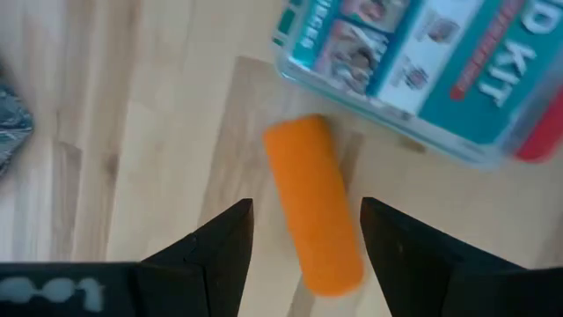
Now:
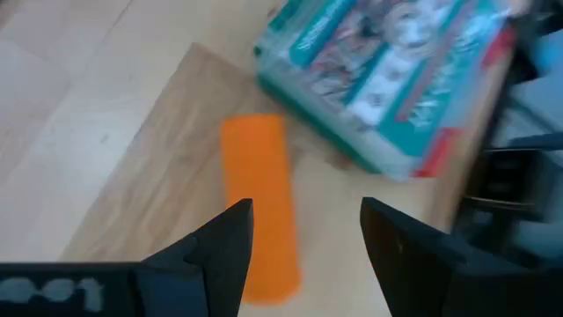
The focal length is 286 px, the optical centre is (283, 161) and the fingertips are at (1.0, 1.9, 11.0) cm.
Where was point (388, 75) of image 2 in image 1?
[431, 37]
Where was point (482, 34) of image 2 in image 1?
out of view
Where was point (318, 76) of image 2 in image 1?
[329, 71]
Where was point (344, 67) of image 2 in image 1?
[364, 47]
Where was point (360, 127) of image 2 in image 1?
[402, 115]
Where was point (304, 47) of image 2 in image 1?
[308, 43]
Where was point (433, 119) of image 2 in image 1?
[522, 80]
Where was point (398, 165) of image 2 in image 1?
[470, 151]
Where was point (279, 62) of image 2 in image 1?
[291, 65]
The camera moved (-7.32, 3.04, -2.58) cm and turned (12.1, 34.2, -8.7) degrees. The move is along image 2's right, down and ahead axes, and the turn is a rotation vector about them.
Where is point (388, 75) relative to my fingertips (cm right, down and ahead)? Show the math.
In image 1: (431, 37)
Lens distortion: small
Without the rotation = (431, 37) rotated by (-12.1, -34.2, 8.7) degrees = (256, 122)
Disparity in x = 256 - 388 = -132 px
Pixels from centre = 256 - 283 = -27 px
Depth = (focal length * move right - pixels from centre * move ahead) / disparity = (286 * (-7.32) - (-27) * (-2.58)) / (-132) = (-2093.52 - 69.66) / (-132) = -2163.18 / (-132) = 16.4 cm
Right of the camera = (x - centre x) * depth / focal length = (388 - 283) * 16.4 / 286 = 6.0 cm
Down from the camera = (y - centre y) * depth / focal length = (75 - 161) * 16.4 / 286 = -4.9 cm
From the fingertips = (right, down, depth) - fingertips = (6.0, -4.9, 16.4) - (1.0, 1.9, 11.0) = (5.0, -6.8, 5.4) cm
Would the fingertips close on that exact spot? no
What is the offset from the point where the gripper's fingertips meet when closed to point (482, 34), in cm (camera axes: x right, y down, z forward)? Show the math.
In image 1: out of view, so can't triangulate
Depth by eye: about 18.6 cm
Right of the camera: about 13.1 cm
Down from the camera: about -8.3 cm
From the fingertips = (right, down, depth) - fingertips = (13.1, -8.3, 18.6) - (1.0, 1.9, 11.0) = (12.1, -10.2, 7.6) cm
Would the fingertips close on that exact spot? no
